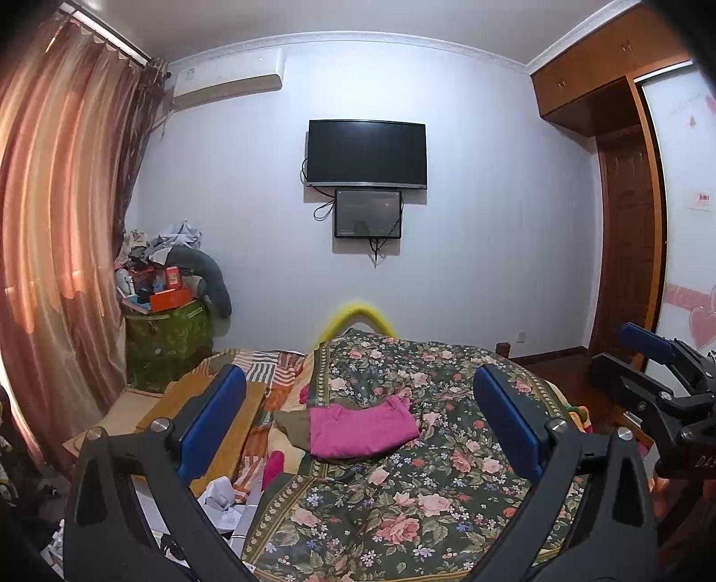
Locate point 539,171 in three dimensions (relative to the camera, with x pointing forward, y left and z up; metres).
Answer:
(1.642, -1.387, 0.898)

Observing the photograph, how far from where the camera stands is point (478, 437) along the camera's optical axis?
1.669 ft

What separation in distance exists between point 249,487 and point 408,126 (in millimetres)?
1850

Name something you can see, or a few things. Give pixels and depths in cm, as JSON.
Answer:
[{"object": "olive-brown garment", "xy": [291, 427], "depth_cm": 59.0}, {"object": "floral bedspread", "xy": [402, 514], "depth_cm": 31.4}]

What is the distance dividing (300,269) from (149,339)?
3.402 ft

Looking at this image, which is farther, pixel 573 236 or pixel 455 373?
pixel 573 236

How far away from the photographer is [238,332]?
1726 mm

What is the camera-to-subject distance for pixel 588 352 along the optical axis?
185.6cm

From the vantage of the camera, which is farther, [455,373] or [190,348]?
[190,348]

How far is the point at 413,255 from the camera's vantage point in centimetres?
170.6

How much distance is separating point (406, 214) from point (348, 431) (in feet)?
4.502

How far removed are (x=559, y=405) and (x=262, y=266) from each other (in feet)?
5.484

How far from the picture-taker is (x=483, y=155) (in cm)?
160.6

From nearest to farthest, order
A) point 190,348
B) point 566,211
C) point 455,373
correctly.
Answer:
point 455,373 → point 190,348 → point 566,211

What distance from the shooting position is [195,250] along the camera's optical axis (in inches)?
57.41

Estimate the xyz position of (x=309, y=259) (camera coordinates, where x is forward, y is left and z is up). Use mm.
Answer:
(1676, 306, 177)

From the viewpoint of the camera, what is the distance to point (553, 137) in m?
1.587

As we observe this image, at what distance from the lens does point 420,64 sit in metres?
1.452
